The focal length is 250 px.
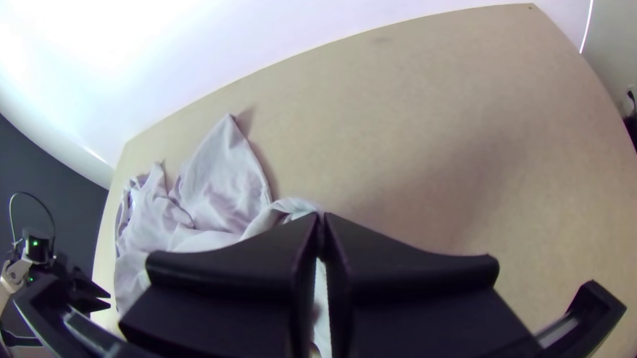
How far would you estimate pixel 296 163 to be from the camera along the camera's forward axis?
1.014ft

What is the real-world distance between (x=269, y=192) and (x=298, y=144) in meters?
0.073

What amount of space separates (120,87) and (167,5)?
32.4cm

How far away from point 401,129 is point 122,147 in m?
1.001

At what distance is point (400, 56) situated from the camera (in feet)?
0.998

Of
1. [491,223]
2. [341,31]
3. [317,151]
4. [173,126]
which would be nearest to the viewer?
[491,223]

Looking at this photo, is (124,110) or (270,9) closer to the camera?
(270,9)

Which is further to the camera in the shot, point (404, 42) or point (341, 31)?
point (341, 31)

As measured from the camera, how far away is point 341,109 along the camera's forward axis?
0.312 m

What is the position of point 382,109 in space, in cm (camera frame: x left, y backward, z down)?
(-7.7, -28.4, -8.3)

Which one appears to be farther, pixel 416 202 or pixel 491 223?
pixel 416 202

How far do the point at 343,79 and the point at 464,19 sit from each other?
0.736 ft

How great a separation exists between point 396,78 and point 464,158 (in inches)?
5.56

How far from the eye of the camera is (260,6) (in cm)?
33.6

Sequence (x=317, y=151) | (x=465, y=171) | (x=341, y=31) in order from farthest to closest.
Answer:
(x=341, y=31) → (x=317, y=151) → (x=465, y=171)

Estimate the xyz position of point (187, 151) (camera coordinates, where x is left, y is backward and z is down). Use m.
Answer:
(0.262, -0.447, -0.050)

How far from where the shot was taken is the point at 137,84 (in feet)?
1.578

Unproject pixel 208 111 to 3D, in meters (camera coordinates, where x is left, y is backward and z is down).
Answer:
(0.233, -0.474, -0.139)

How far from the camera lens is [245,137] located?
0.376 m

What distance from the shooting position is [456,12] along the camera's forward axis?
0.955 feet

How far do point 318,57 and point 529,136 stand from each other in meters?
0.337

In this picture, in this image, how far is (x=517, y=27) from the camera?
0.746 ft

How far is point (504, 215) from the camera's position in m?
0.178
